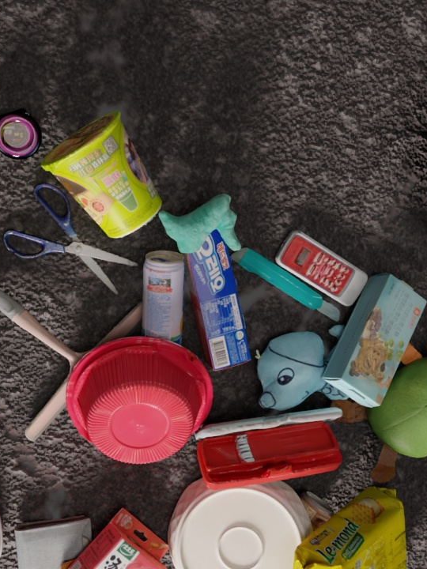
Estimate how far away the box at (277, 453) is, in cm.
99.4
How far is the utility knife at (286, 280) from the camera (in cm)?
100.2
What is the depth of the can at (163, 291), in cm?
93.4
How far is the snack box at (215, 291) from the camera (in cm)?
95.4
